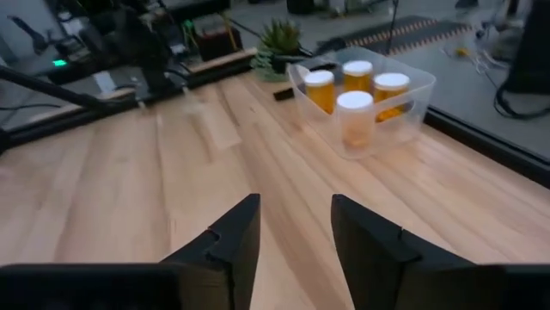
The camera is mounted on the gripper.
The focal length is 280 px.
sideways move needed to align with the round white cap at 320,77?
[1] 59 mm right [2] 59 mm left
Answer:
[1]
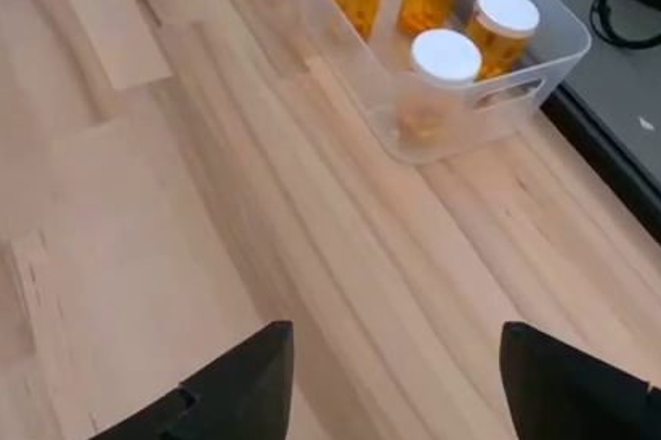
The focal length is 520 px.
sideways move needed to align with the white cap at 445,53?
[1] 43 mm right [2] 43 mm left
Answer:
[1]
